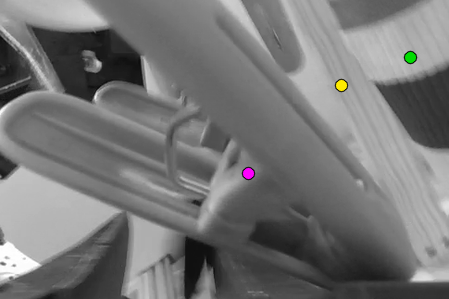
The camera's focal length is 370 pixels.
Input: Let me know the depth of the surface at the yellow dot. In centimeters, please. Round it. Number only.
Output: 35
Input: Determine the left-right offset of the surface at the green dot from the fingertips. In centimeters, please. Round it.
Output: 15 to the right
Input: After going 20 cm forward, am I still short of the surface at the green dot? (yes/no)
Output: no
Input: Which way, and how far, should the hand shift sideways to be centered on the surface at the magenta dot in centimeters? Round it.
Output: 2 to the right
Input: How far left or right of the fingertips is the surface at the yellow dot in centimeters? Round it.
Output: 16 to the right
